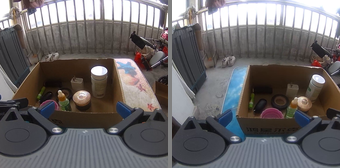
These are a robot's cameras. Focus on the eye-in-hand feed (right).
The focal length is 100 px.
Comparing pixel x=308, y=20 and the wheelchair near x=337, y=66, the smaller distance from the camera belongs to the wheelchair near x=337, y=66.
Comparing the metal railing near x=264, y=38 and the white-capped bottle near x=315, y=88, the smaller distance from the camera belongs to the white-capped bottle.
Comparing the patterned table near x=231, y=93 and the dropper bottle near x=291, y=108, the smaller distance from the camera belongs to the dropper bottle.
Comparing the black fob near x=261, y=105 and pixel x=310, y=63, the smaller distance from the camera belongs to the black fob near x=261, y=105.
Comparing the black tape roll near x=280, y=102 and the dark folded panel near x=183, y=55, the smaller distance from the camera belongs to the black tape roll.
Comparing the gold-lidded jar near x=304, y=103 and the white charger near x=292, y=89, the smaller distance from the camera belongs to the gold-lidded jar.
